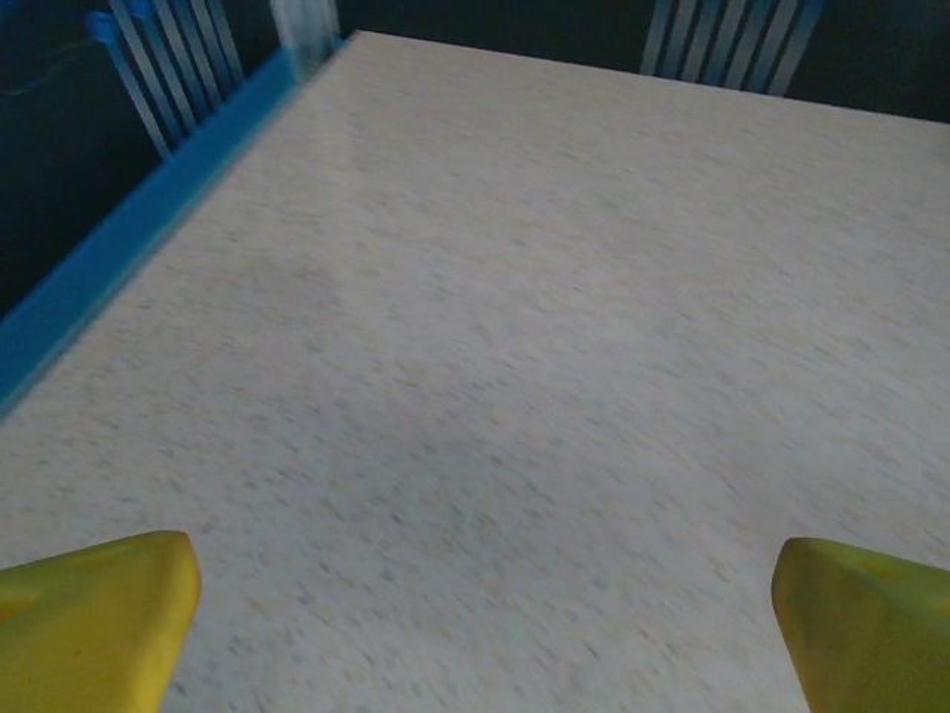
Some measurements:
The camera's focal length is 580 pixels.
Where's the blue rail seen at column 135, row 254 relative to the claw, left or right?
left
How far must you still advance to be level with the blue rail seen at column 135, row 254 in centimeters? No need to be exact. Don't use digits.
thirty-one centimetres
